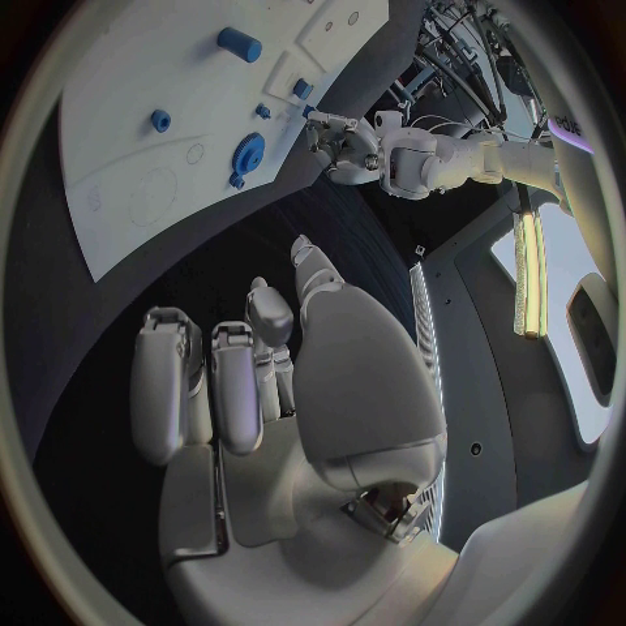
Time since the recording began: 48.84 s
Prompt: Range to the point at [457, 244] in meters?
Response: 1.90 metres

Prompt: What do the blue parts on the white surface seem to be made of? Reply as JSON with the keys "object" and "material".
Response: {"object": "blue parts", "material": "plastic"}

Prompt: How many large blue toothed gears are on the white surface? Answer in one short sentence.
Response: There is one large blue toothed gear on the white surface.

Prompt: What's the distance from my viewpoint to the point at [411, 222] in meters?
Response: 2.14 metres

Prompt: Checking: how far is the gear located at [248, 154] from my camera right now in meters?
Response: 0.21 metres

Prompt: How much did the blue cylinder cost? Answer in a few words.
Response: Can't tell from the photo.

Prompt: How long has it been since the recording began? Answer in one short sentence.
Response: It has been 48.84 s since the recording began.

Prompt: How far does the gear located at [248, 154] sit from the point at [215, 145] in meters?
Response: 0.06 metres

